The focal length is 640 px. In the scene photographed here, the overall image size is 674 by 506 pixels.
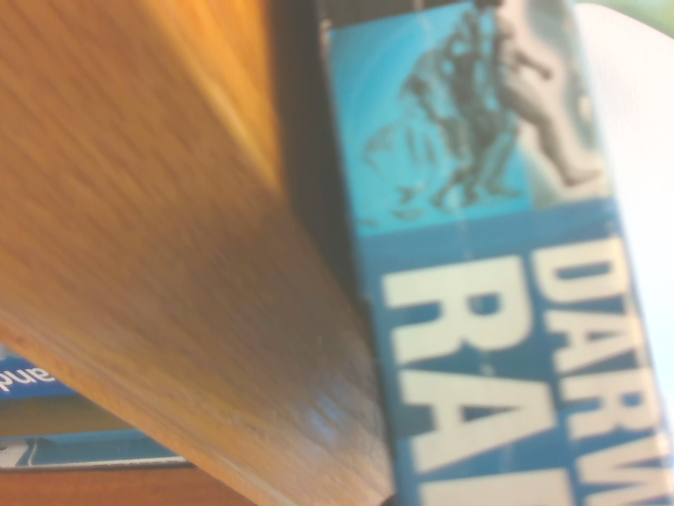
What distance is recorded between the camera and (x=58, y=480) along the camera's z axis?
0.326m

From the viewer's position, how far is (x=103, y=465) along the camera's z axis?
32.0 centimetres

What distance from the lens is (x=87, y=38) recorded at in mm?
58

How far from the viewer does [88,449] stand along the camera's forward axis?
326 millimetres

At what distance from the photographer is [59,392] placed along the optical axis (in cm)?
32.3

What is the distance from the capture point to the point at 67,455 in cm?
33.0

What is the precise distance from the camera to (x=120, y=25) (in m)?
0.057

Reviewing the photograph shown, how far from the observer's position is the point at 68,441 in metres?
0.330
